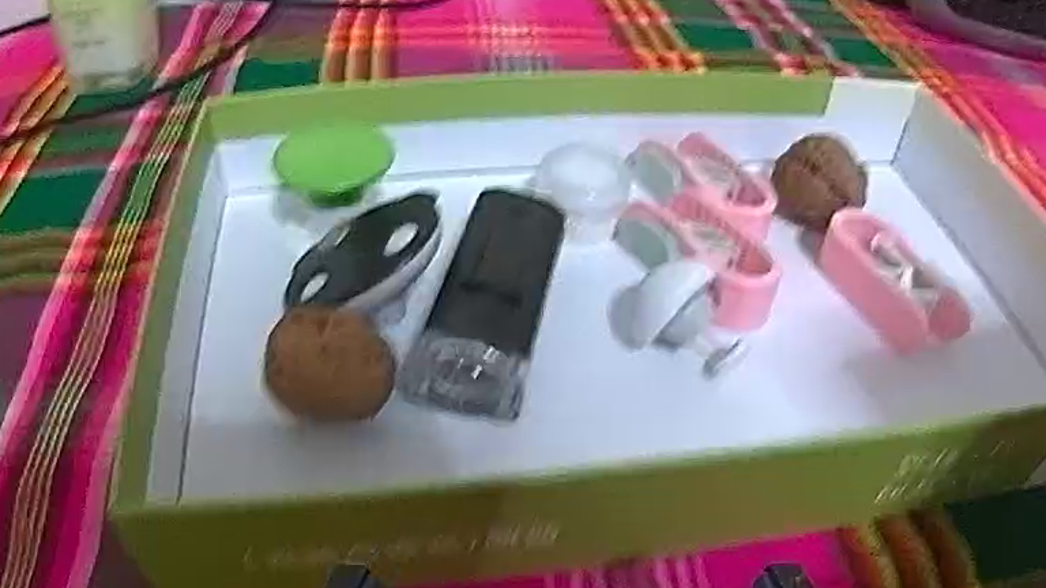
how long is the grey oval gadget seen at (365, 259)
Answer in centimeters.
4.5 centimeters end to end.

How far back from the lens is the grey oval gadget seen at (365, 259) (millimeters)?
That's 198 millimeters.

